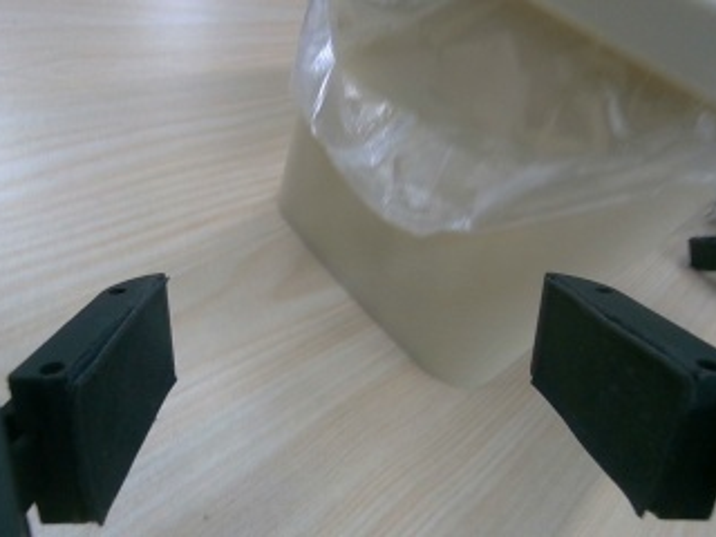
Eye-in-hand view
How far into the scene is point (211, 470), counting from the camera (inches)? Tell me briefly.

The camera sees point (211, 470) at a depth of 6.0in.

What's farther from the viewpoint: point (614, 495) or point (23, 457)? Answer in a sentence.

As for point (614, 495) and point (23, 457), the farther away is point (614, 495).

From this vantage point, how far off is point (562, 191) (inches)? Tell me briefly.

The image puts point (562, 191) at a depth of 5.3in.

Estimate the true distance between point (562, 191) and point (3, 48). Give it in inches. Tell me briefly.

The estimated distance from point (3, 48) to point (562, 191) is 11.8in.

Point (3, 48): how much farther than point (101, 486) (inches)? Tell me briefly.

The range offset of point (3, 48) beyond point (101, 486) is 7.5in.

